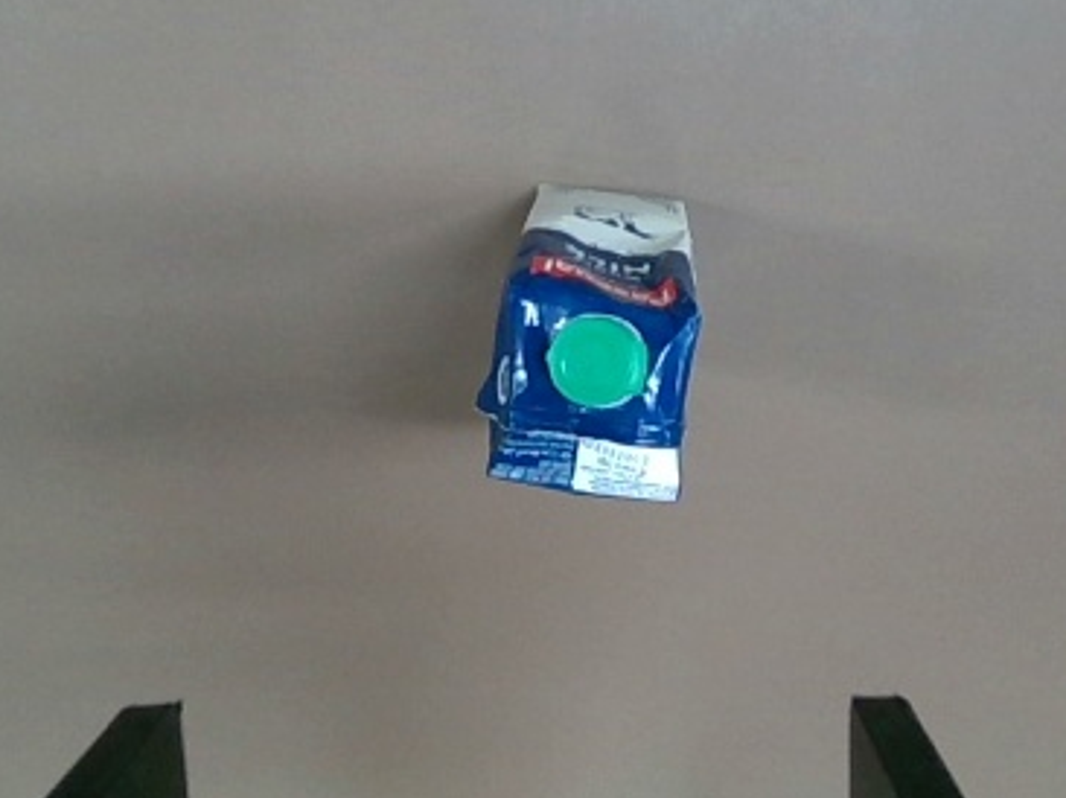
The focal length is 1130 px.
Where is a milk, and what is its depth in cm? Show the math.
Location: (592, 371)
Opposite edges: (496, 329), (695, 355)
Apparent span = sqrt((695 - 496)^2 + (355 - 329)^2) = 201 px
Actual span: about 7.1 cm
Depth = focal length * actual span / apparent span = 1130 * 7.1 / 201 = 39.9 cm
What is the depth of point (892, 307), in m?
0.592
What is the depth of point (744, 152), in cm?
57.4
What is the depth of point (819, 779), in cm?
65.7
